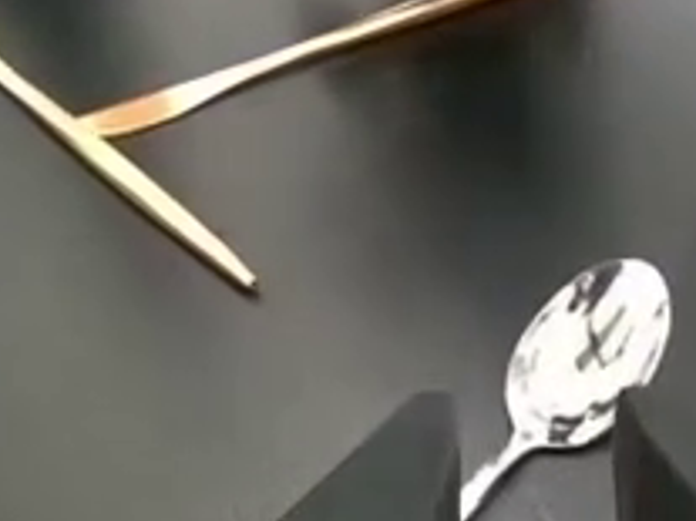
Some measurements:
Let me know the depth of the point at x=408, y=62. Answer in cm. Reply in plain English. Answer: The picture puts the point at x=408, y=62 at a depth of 39.4 centimeters.
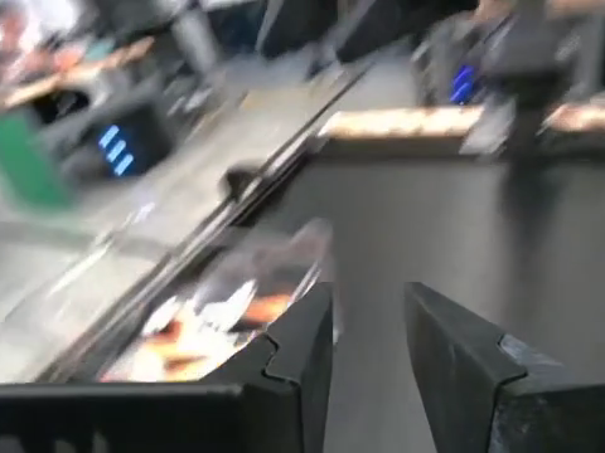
Let me know the depth of the point at x=335, y=195. Answer in cm. Reply in plain English. Answer: The picture puts the point at x=335, y=195 at a depth of 59.2 centimeters.
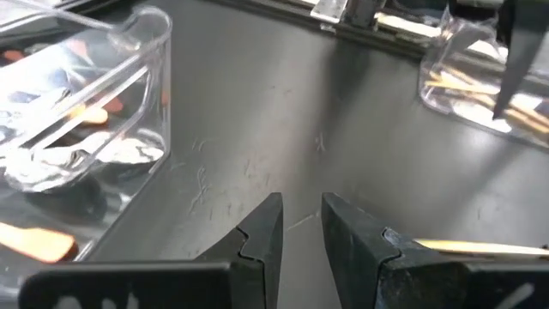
Let me know the depth of the point at x=89, y=218. Answer in cm. Reply in plain English. Answer: The picture puts the point at x=89, y=218 at a depth of 18.2 centimeters.
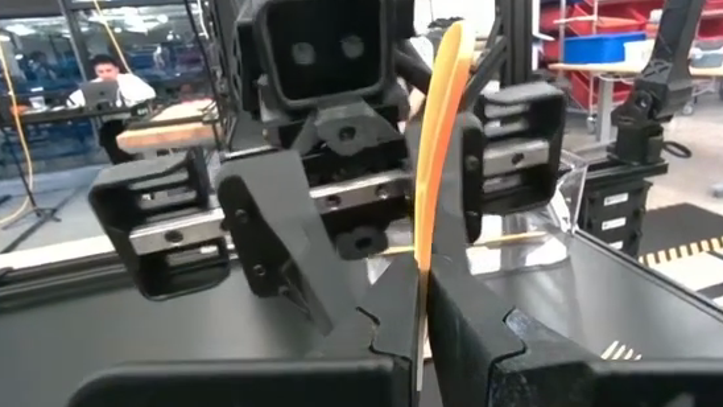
Let me know the depth of the point at x=162, y=115. Answer in cm. Reply in plain English. Answer: The picture puts the point at x=162, y=115 at a depth of 196.2 centimeters.
